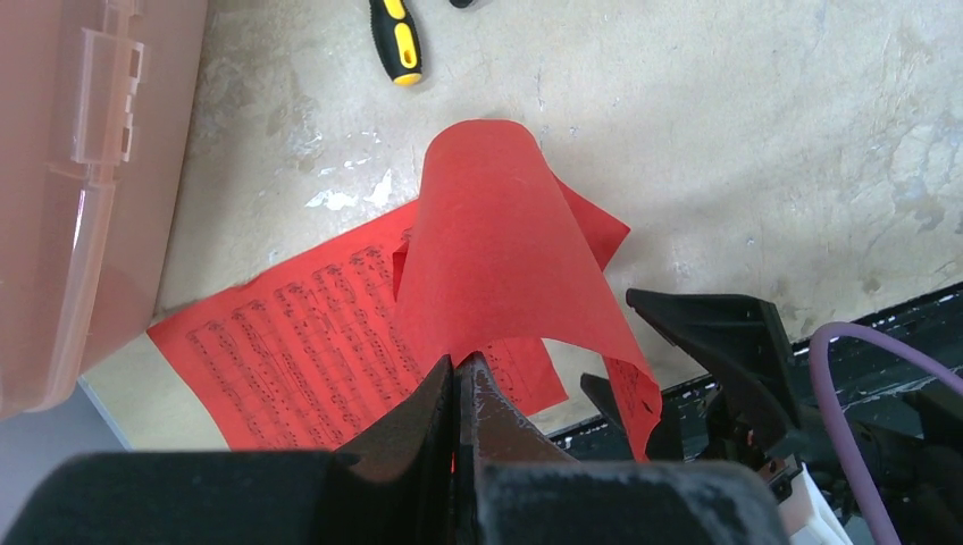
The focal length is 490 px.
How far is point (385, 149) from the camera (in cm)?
37.7
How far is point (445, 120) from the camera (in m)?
0.370
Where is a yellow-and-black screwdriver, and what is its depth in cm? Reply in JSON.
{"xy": [405, 56], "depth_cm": 33.5}
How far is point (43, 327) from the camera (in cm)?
29.3
